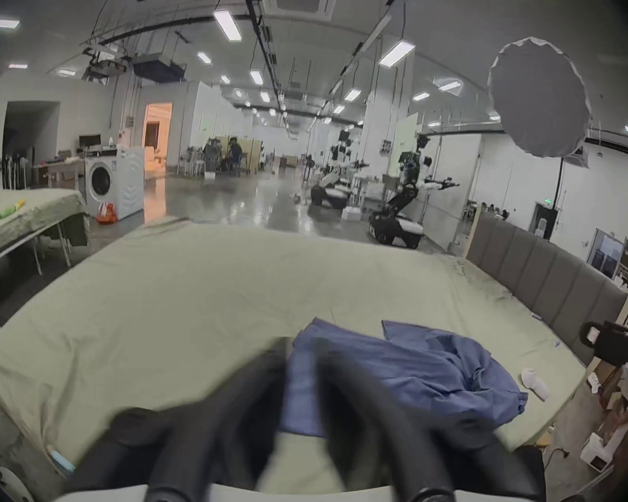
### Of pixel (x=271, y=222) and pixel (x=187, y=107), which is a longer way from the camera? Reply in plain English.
Looks like pixel (x=187, y=107).

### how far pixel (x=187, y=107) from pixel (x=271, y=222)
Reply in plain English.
Approximately 5.84 m.

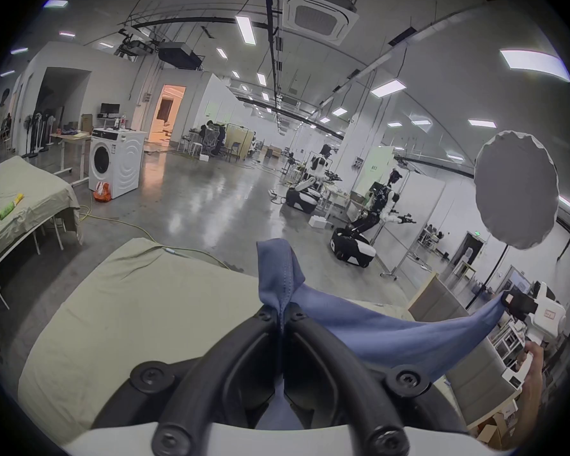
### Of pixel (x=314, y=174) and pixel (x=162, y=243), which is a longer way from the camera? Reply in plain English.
Looks like pixel (x=314, y=174).

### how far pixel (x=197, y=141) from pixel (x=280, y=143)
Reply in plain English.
Approximately 3.37 m.

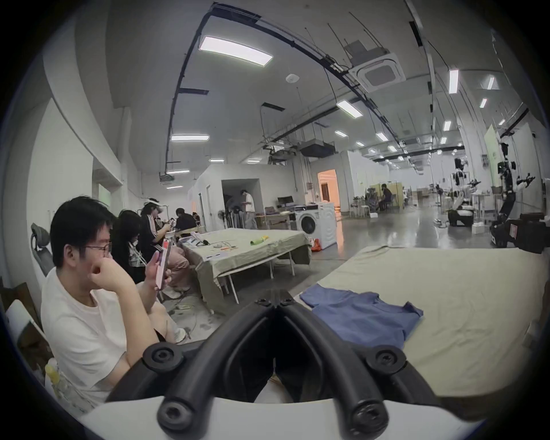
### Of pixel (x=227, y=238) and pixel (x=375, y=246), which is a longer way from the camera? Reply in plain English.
Looks like pixel (x=227, y=238).

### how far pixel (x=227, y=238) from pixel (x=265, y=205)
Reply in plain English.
Approximately 5.54 m.

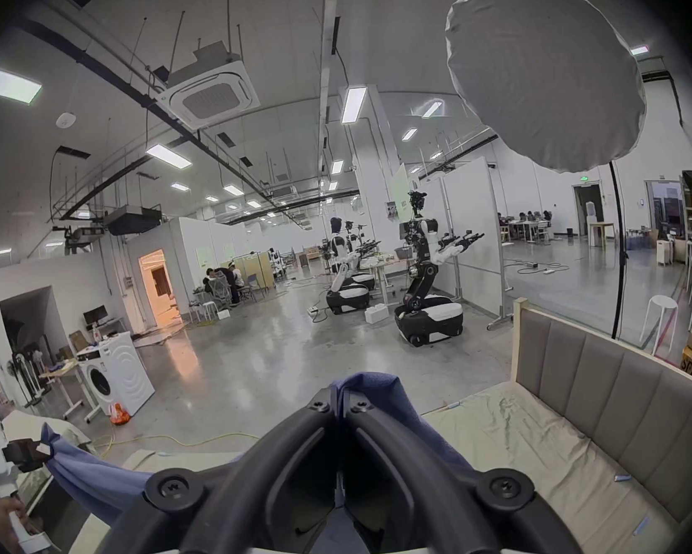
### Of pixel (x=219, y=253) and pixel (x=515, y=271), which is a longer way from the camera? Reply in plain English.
Looks like pixel (x=219, y=253).

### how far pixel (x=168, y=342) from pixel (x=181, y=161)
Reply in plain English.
Approximately 3.81 m.

